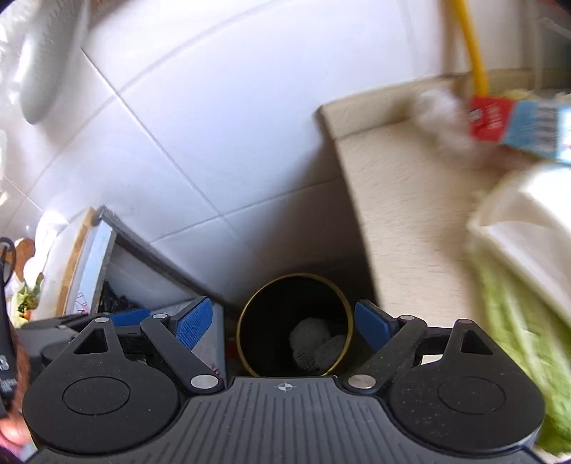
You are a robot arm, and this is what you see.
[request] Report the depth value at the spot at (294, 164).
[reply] 343 millimeters
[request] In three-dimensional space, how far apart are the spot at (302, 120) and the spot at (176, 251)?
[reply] 344 millimeters
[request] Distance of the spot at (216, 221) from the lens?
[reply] 426 millimeters
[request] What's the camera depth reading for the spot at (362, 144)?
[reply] 287 millimeters
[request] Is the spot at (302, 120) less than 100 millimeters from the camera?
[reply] No
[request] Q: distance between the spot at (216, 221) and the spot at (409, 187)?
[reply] 303 millimeters
